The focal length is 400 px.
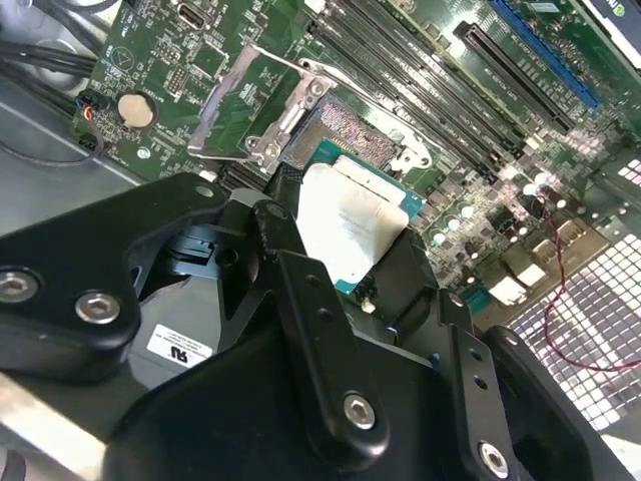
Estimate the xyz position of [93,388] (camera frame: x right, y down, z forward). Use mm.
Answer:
(-35, 23, 61)

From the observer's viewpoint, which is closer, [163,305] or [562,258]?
[163,305]

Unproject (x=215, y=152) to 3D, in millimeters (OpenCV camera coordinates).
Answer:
(-65, -53, 249)

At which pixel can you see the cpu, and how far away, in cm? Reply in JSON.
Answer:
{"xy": [351, 223], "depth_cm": 15.1}

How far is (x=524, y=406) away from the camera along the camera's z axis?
0.10 meters

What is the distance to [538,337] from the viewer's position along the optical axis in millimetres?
256

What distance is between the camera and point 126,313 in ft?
0.21

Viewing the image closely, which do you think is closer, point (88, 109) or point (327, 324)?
point (327, 324)

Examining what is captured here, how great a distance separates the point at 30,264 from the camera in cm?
6.4

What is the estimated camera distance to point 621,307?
22.2cm

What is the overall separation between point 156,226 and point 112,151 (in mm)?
198

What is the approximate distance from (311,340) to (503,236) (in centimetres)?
25.2

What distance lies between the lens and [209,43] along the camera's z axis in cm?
21.9

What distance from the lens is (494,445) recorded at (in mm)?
72

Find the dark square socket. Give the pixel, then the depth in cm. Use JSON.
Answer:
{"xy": [340, 131], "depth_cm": 24.1}

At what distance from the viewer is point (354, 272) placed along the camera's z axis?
0.16m

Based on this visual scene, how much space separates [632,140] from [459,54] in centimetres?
12.4

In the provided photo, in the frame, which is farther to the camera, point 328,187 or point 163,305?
point 163,305

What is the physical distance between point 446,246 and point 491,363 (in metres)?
0.20
